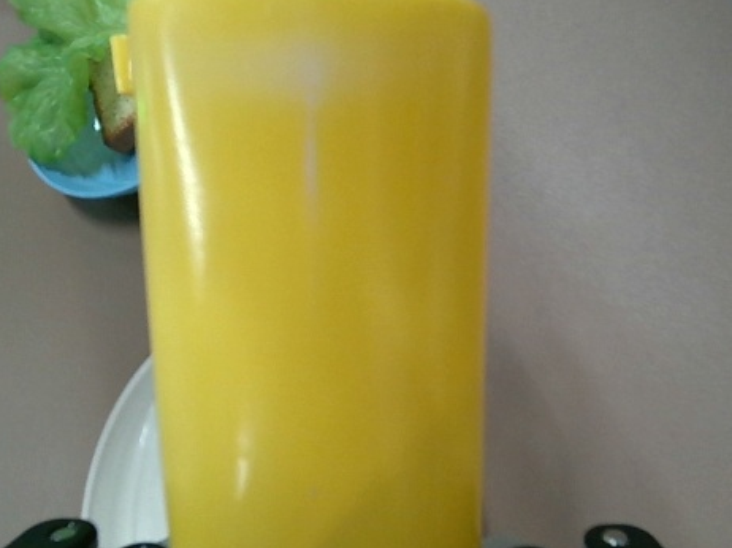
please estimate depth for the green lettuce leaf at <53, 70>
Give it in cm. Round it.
About 40 centimetres.

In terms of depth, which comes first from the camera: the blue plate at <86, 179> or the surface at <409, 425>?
The surface at <409, 425>.

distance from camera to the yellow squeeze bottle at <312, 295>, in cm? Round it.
About 8 centimetres.

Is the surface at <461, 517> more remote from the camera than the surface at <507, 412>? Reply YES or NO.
NO.

